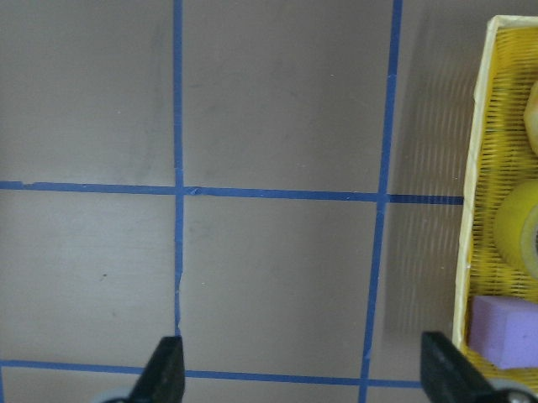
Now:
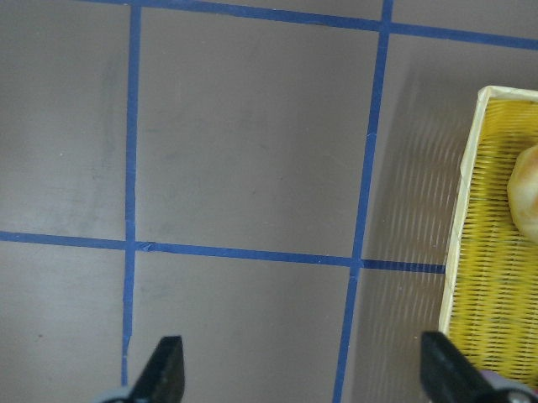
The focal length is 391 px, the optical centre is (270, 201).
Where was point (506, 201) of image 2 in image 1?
[524, 131]
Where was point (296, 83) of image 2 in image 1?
[319, 34]
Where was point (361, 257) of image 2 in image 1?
[387, 192]
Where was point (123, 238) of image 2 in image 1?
[173, 184]
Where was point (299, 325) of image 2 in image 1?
[333, 258]
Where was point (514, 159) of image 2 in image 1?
[528, 90]
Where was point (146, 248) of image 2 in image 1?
[193, 193]
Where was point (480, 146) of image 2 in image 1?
[495, 79]
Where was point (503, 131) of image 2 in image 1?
[517, 63]
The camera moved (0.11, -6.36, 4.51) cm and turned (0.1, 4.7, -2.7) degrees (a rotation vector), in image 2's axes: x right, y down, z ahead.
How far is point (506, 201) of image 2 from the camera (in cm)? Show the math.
Match in image 1: (524, 131)
Lens distortion: small
Without the rotation = (524, 131) rotated by (-0.1, -4.7, 2.7) degrees = (483, 146)
Parallax in y = 146 - 201 = -55 px
Pixels from centre = 146 - 201 = -55 px
Depth = (focal length * move down - pixels from centre * move ahead) / parallax = (391 * (-6.36) - (-55) * 4.51) / (-55) = (-2486.76 - (-248.05)) / (-55) = -2238.71 / (-55) = 40.7 cm
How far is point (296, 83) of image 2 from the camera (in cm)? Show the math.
Match in image 1: (319, 34)
Lens distortion: small
Without the rotation = (319, 34) rotated by (-0.1, -4.7, 2.7) degrees = (294, 38)
Parallax in y = 38 - 83 = -45 px
Pixels from centre = 38 - 201 = -163 px
Depth = (focal length * move down - pixels from centre * move ahead) / parallax = (391 * (-6.36) - (-163) * 4.51) / (-45) = (-2486.76 - (-735.13)) / (-45) = -1751.63 / (-45) = 38.9 cm
